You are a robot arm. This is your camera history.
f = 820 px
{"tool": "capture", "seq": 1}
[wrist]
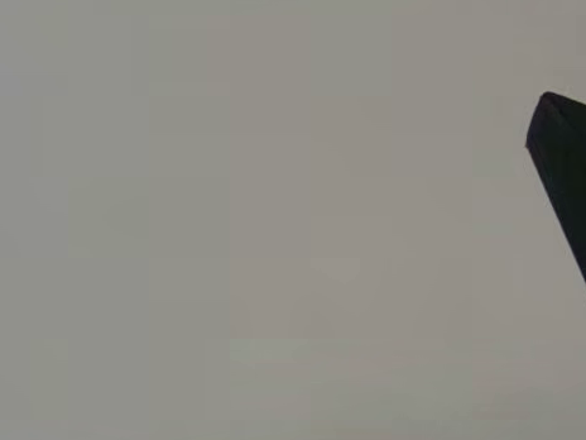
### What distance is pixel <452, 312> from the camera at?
About 0.311 m

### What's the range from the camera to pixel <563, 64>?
About 0.328 m

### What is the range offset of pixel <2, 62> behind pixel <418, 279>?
About 0.061 m

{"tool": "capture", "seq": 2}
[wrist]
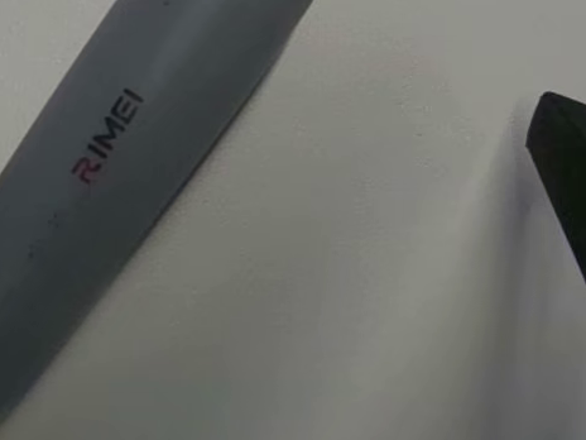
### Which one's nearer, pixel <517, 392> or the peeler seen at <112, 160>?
The peeler seen at <112, 160>

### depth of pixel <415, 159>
About 0.143 m

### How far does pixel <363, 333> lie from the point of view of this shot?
About 0.139 m

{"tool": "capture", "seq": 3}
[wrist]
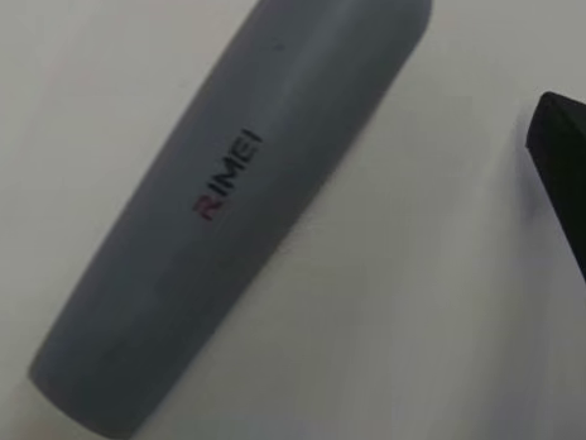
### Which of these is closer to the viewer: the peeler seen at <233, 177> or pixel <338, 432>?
The peeler seen at <233, 177>

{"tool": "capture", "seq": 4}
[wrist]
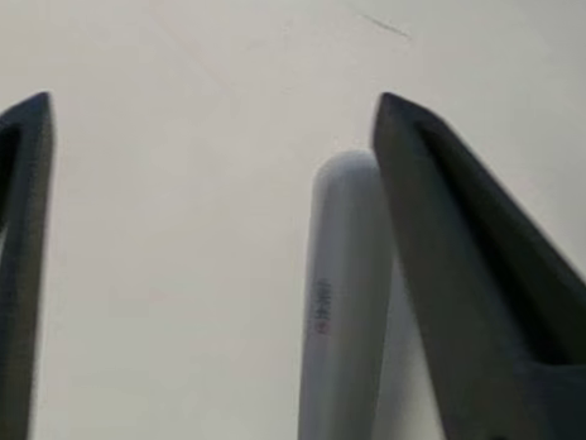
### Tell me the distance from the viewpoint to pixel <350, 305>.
About 0.226 m

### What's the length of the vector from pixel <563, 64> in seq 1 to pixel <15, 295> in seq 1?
About 0.241 m

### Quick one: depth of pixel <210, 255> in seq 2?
About 0.134 m

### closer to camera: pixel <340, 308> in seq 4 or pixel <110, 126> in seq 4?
Pixel <340, 308> in seq 4

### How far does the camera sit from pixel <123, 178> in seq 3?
About 0.139 m

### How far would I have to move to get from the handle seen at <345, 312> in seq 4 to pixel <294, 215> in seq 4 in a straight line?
About 0.067 m

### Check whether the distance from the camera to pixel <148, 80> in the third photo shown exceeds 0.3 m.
No

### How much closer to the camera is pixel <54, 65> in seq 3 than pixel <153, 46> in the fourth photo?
0.215 m

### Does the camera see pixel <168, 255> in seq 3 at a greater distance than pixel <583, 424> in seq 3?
No

